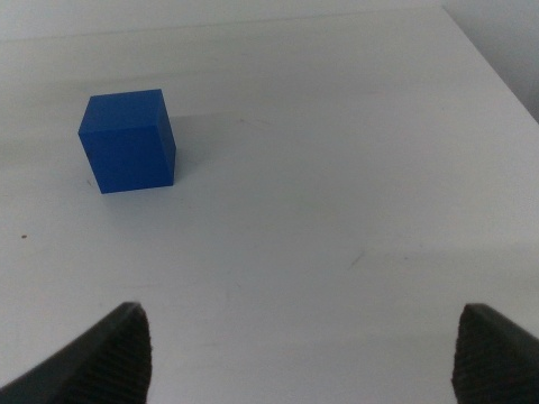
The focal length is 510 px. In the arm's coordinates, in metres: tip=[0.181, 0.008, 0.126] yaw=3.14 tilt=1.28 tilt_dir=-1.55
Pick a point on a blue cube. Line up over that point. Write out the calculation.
Blue cube: at (128, 141)
Where the gripper would land: below the image
Error right in the image ≈ -0.112 m
Error up in the image ≈ 0.221 m
Image right, in the arm's axes = (cos(yaw), sin(yaw)) = (cos(3.14), sin(3.14)) = (-1.000, 0.002)
Image up, in the arm's axes = (-sin(yaw), cos(yaw)) = (-0.002, -1.000)
Move = error right · image right + error up · image up = -0.112 · (-1.000, 0.002) + 0.221 · (-0.002, -1.000) = (0.112, -0.221) m
Goal = tip + move = (0.181, 0.008) + (0.112, -0.221) = (0.293, -0.213) m
Distance to move = √(0.112² + (-0.221)²) = 0.248 m
Lined up to begin with (within 0.02 m)? 0.248 ≥ 0.02, so no
